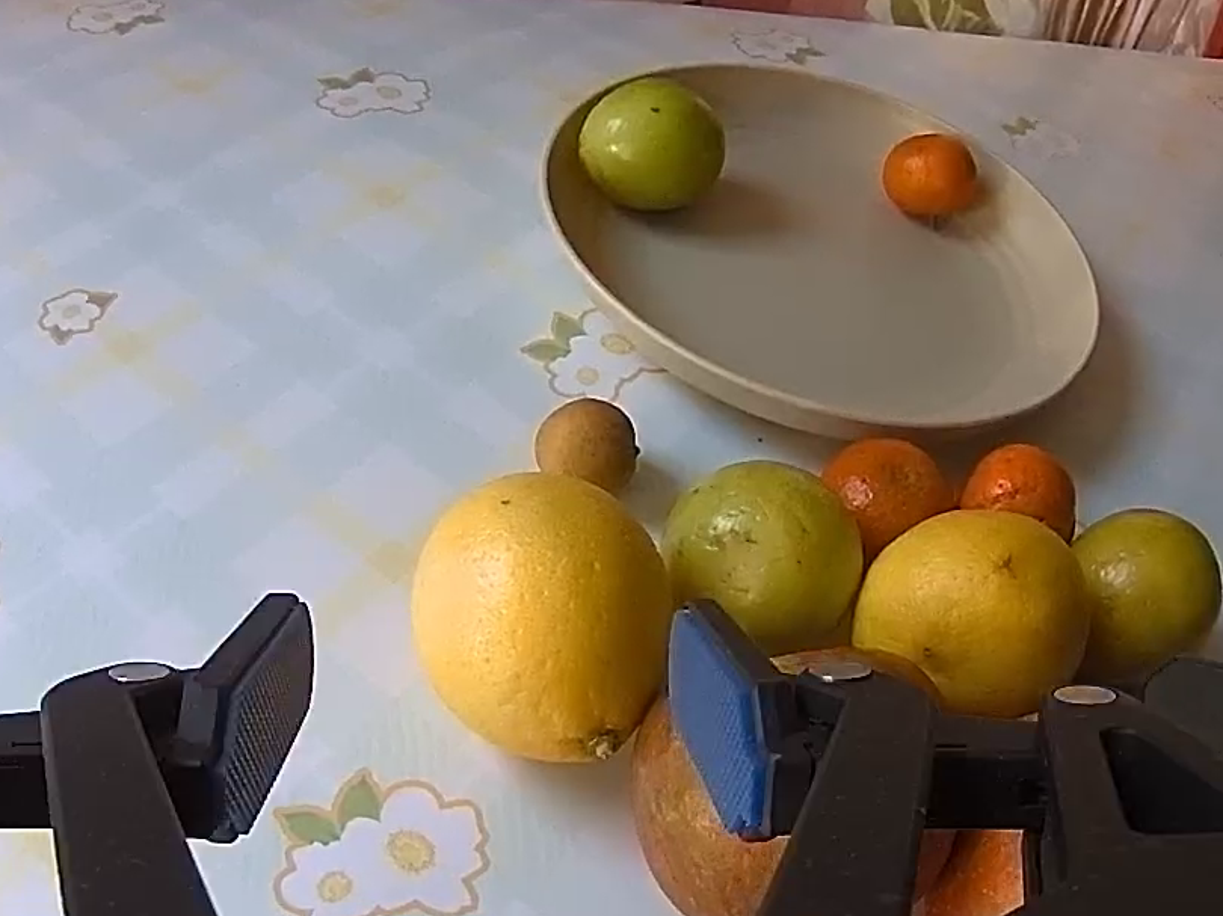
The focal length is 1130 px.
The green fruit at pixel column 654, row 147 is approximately 4.9 cm in width.
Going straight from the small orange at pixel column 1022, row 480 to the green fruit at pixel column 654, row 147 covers 16.3 cm.
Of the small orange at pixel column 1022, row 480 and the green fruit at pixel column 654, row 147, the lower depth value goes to the small orange.
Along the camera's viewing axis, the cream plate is 36.4 cm out.
